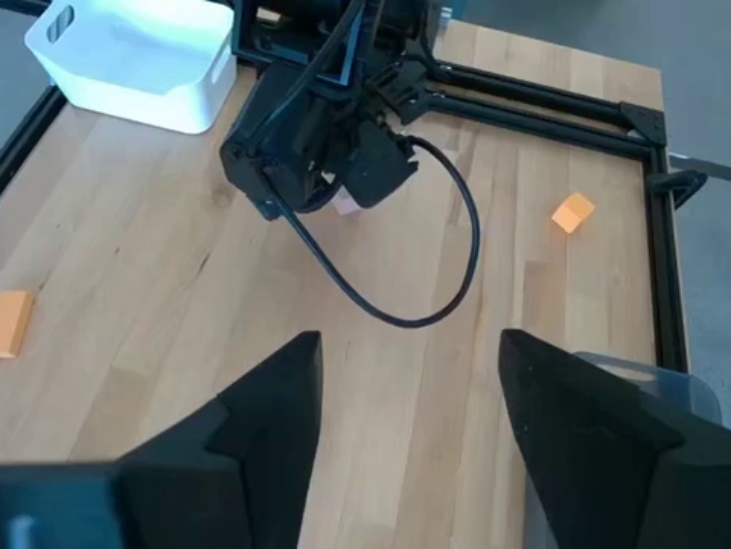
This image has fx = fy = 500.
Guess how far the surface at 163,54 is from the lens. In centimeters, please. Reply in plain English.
Around 61.9 centimetres.
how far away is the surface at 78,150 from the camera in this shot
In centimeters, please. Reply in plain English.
That's 55.7 centimetres.
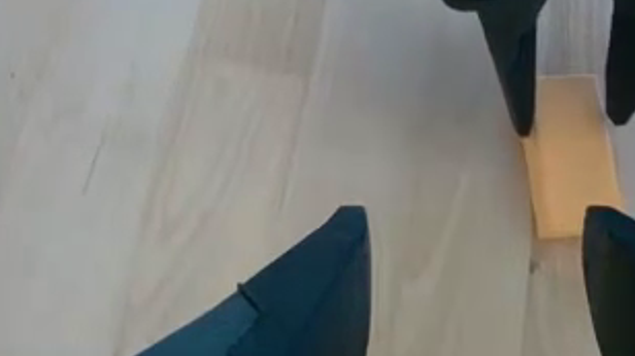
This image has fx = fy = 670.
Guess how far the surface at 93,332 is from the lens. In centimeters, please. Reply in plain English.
Around 23.5 centimetres.
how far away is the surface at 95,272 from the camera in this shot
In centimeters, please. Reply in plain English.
That's 24.0 centimetres.
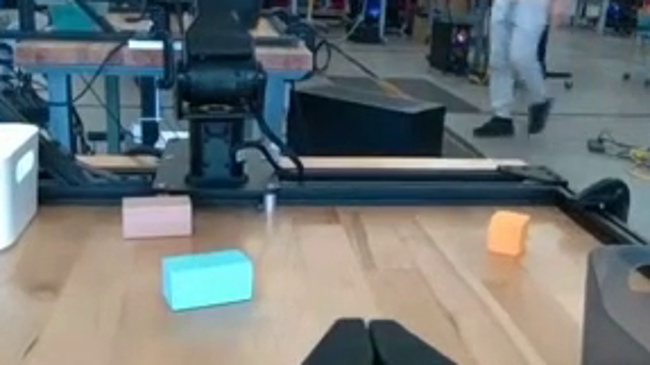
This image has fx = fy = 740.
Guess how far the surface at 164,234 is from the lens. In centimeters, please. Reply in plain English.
Around 66.5 centimetres.
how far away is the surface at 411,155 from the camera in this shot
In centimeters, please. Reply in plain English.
That's 196.0 centimetres.
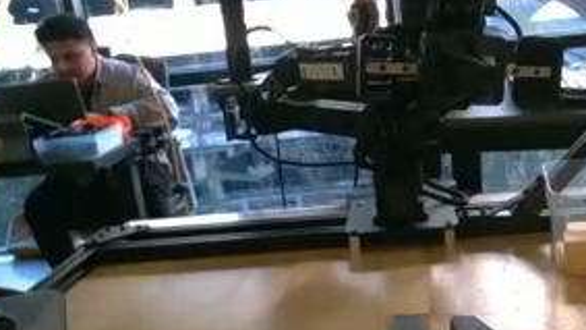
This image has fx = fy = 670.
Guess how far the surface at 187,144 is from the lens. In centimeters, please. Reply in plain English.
Around 328.2 centimetres.
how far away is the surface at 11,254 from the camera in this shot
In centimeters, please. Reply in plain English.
That's 356.7 centimetres.
